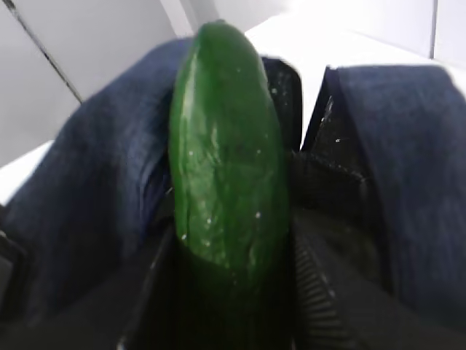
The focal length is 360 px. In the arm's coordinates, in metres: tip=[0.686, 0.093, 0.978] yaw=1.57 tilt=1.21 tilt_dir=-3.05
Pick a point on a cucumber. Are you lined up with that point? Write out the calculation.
Cucumber: pixel (227, 154)
Spot straight below the gripper: (231, 236)
Offset right in the image ~ 0.009 m
Offset up in the image ~ -0.001 m
Image right, in the arm's axes = (cos(yaw), sin(yaw)) = (cos(1.57), sin(1.57)) = (0.001, 1.000)
Image up, in the arm's axes = (-sin(yaw), cos(yaw)) = (-1.000, 0.001)
Move = offset right * image right + offset up * image up = 0.009 * (0.001, 1.000) + (-0.001) * (-1.000, 0.001) = (0.001, 0.009) m
Target = tip + move = (0.686, 0.093) + (0.001, 0.009) = (0.687, 0.102) m
Length of the move = sqrt(0.001**2 + 0.009**2) = 0.009 m
Lined up (within 0.02 m)? 0.009 < 0.02, so yes
